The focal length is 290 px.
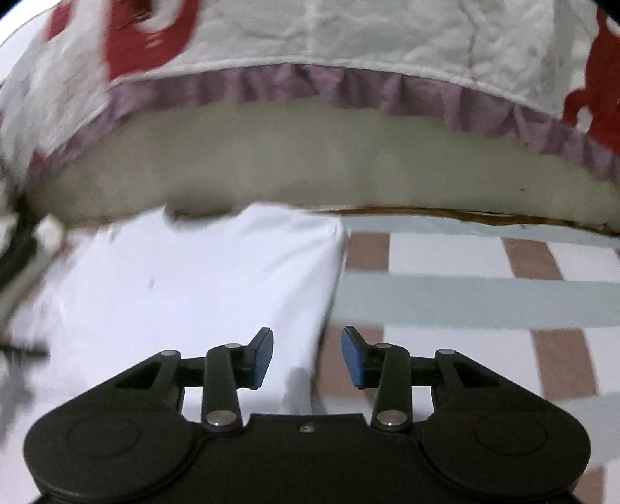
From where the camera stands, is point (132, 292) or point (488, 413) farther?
point (132, 292)

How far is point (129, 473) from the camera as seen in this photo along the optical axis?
0.034 meters

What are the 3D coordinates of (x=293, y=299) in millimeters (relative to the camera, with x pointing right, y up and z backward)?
(-11, -30, -258)

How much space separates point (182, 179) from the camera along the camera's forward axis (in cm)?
40.2

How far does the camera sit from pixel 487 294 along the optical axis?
8.95 inches

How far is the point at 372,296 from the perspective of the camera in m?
0.253

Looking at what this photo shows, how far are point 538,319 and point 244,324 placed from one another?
0.266 meters

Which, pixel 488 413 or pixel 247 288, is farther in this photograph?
pixel 247 288

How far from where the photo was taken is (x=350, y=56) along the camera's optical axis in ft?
0.736

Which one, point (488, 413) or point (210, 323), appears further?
point (210, 323)

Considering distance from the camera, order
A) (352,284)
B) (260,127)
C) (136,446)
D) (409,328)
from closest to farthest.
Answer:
(136,446), (409,328), (352,284), (260,127)

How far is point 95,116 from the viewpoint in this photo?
0.334 metres

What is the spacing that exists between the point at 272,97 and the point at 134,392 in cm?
30.8

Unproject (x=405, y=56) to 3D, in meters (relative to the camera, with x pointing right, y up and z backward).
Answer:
(0.092, 0.194, -0.206)

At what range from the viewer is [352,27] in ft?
0.663

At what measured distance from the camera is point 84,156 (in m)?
0.410

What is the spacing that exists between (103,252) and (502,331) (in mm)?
538

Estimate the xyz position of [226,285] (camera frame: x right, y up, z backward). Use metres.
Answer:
(-0.081, -0.020, -0.288)

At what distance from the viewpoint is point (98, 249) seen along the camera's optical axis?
15.82 inches

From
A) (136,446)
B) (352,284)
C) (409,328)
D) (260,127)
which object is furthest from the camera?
(260,127)

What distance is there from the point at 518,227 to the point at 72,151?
2.424ft

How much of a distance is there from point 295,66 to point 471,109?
0.181 metres

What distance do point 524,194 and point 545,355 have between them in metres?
0.202
